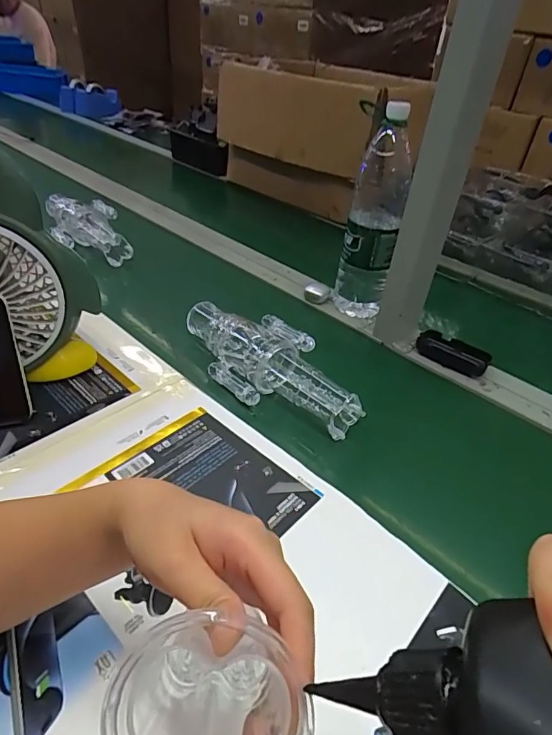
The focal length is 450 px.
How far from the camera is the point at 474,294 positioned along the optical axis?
3.054 ft

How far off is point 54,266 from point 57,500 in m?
0.354

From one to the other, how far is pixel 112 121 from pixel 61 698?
2.066m

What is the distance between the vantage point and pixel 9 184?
510 millimetres

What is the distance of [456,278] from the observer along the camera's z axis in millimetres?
937

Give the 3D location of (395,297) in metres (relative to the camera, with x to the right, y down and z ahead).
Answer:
(0.181, -0.107, 0.686)

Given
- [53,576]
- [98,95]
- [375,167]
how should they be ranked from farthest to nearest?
[98,95]
[375,167]
[53,576]

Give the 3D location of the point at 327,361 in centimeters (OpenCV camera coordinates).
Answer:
(8.7, -1.0, 75.3)

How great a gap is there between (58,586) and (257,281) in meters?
0.709

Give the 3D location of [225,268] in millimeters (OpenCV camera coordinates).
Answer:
(-106, -205, 939)

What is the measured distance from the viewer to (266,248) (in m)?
1.222

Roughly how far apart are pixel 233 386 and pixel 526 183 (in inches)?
34.00

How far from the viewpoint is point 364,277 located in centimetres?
74.7

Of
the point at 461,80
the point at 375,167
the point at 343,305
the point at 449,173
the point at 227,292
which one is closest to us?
the point at 461,80

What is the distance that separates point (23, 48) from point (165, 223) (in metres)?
1.758

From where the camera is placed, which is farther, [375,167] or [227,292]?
[227,292]

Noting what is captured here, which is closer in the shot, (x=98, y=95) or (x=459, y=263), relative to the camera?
(x=459, y=263)

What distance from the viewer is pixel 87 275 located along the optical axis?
57.7 centimetres

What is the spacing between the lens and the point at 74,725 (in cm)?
31.5

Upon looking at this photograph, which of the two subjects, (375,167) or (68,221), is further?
(68,221)

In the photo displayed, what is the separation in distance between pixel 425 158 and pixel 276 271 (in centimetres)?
39.2

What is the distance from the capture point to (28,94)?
2197 mm

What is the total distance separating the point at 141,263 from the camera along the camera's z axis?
3.077 feet
